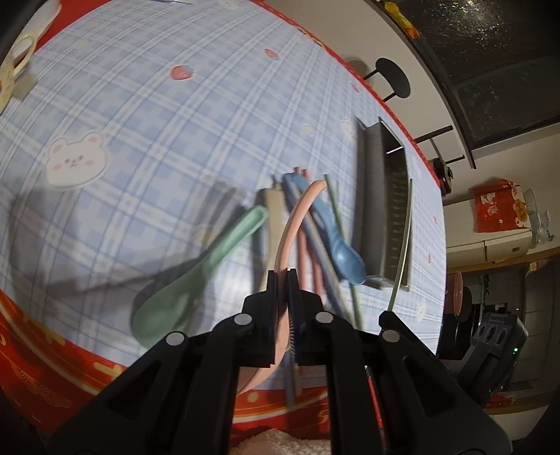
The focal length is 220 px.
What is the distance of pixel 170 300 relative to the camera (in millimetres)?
132

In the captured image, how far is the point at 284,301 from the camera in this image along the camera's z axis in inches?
4.51

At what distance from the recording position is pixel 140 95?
0.471ft

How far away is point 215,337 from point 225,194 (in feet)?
0.442

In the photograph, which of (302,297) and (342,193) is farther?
(342,193)

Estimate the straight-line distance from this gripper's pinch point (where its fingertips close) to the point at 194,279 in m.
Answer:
0.065

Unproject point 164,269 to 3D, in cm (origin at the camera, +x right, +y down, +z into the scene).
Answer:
(-8.6, 3.3, 14.2)

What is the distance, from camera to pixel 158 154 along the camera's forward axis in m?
0.152

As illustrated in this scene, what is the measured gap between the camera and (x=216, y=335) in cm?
6.7

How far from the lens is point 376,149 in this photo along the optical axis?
30.9 centimetres

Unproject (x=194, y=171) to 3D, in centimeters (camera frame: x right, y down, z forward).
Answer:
(-7.2, -4.5, 16.8)

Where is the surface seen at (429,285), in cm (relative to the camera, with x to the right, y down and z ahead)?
(37.3, 15.2, 43.1)

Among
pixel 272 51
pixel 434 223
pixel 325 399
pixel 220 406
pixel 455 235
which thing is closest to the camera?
pixel 220 406

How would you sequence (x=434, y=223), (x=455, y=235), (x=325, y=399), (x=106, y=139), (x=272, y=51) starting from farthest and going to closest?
(x=455, y=235), (x=434, y=223), (x=272, y=51), (x=325, y=399), (x=106, y=139)

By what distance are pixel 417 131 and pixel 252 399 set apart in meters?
1.691

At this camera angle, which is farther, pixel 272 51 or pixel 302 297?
pixel 272 51

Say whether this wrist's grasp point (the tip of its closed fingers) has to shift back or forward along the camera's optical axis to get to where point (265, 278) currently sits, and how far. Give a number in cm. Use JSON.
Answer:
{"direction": "forward", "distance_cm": 6.0}

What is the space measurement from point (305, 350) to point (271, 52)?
0.366 m

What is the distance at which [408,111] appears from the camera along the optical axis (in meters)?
1.103

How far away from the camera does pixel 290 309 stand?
3.49 inches

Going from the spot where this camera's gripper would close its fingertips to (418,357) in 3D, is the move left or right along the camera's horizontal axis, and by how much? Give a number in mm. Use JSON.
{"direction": "right", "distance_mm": 47}

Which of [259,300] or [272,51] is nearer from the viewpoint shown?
[259,300]

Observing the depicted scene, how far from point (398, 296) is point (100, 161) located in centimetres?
44.1

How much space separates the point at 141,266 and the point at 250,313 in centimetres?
10.1

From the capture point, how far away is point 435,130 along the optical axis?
113.1 centimetres

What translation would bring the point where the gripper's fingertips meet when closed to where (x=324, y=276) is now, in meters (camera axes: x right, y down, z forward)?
(0.048, 0.021, 0.095)

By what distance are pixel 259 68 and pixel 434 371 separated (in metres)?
0.329
